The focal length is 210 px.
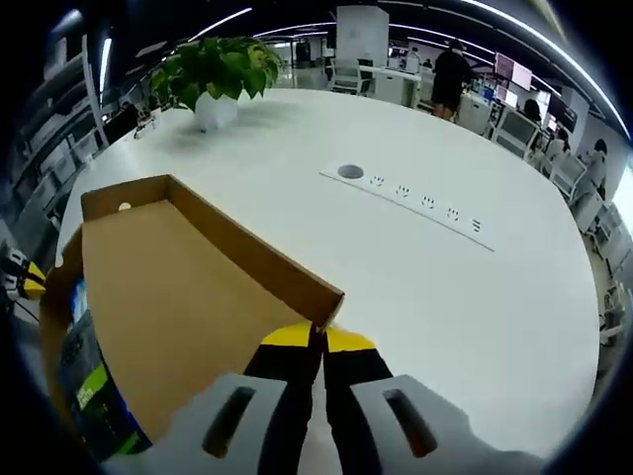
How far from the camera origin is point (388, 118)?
1.720ft

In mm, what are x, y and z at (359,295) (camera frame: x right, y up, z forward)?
(39, -57, 186)

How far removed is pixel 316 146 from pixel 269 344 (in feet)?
1.21

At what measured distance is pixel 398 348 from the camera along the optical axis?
0.491 feet

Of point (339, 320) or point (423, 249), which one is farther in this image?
point (423, 249)

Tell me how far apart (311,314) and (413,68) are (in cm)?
537.6

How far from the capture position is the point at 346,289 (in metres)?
0.19

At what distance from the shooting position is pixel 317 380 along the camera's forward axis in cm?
13.6

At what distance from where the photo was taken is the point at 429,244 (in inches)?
8.71

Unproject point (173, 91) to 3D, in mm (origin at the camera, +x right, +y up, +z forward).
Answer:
(-375, 373, 349)

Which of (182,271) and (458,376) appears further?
(182,271)

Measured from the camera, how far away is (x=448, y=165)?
348 mm

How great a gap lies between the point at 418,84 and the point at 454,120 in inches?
27.73

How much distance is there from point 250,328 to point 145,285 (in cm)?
12.6

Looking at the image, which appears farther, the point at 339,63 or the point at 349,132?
the point at 339,63

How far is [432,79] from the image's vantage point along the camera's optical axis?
1781 millimetres

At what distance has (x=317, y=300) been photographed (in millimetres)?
152
